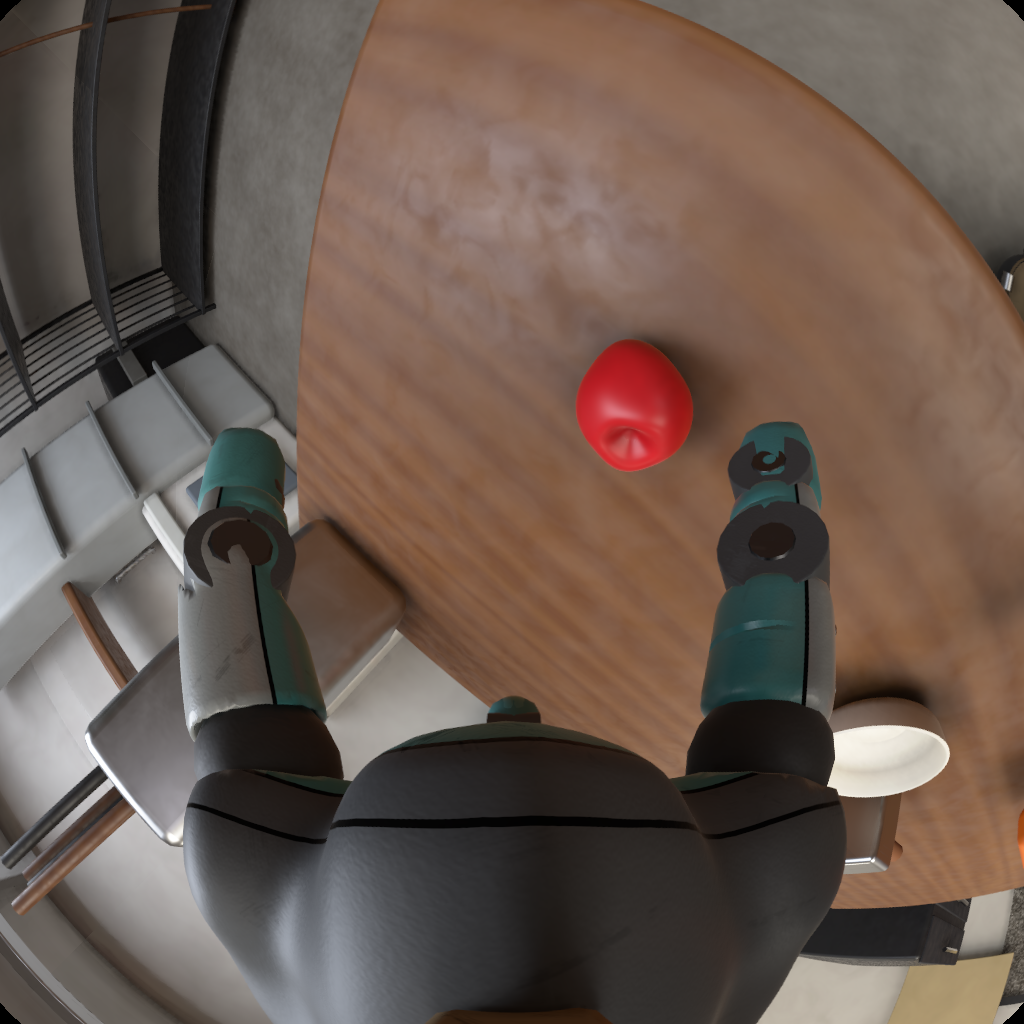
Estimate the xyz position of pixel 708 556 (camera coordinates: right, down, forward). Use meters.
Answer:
(0.137, 0.031, 0.277)

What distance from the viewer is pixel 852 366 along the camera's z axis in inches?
6.19

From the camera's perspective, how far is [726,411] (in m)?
0.214

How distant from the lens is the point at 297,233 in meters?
1.307

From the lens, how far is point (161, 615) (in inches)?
73.75

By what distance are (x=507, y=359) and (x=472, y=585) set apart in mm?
274

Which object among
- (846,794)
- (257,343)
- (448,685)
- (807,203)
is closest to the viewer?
(807,203)

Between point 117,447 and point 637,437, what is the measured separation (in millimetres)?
2587

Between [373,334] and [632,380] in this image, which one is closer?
[632,380]

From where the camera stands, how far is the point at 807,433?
0.629 feet

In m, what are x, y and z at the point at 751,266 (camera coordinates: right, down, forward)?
(0.116, -0.119, 0.161)

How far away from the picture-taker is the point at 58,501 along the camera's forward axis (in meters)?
1.290

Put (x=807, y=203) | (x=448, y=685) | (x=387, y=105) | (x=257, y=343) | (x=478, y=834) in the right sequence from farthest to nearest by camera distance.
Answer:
(x=448, y=685) > (x=257, y=343) > (x=387, y=105) > (x=807, y=203) > (x=478, y=834)

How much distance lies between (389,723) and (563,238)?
253.0cm

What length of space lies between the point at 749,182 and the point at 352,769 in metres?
2.620

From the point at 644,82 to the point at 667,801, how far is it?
256 mm

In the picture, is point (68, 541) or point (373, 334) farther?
point (68, 541)

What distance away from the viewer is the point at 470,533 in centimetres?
41.5

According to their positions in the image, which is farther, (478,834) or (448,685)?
(448,685)

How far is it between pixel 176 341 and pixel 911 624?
3.599 meters

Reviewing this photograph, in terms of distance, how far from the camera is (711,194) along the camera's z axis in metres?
0.149

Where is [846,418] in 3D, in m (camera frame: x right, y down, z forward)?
(0.176, -0.049, 0.173)

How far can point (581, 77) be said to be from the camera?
0.135 meters
